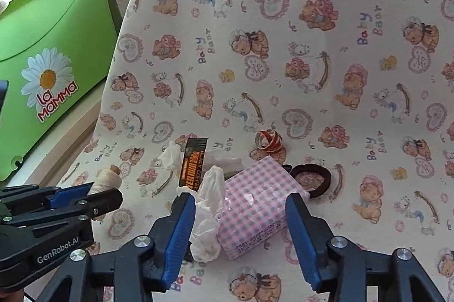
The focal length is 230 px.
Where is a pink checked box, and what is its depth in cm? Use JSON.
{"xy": [253, 212], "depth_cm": 15.3}
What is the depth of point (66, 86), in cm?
32.9
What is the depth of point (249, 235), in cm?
14.5
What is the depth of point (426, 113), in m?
0.186
